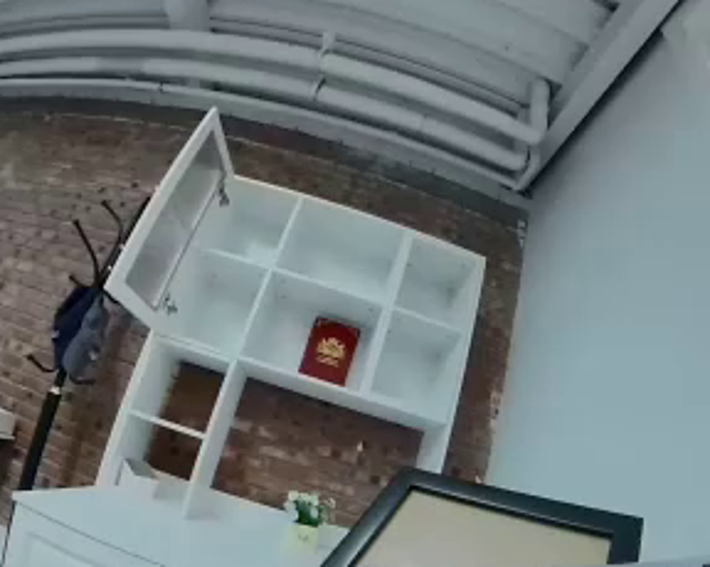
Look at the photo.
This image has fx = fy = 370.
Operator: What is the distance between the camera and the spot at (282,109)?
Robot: Roughly 1.94m.
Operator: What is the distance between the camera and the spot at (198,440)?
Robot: Roughly 1.28m.
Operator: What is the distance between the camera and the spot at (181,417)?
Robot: Roughly 1.31m.
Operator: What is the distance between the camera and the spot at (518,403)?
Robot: Roughly 1.41m.
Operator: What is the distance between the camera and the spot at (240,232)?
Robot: Roughly 1.62m.
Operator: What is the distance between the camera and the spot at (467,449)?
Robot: Roughly 1.42m.
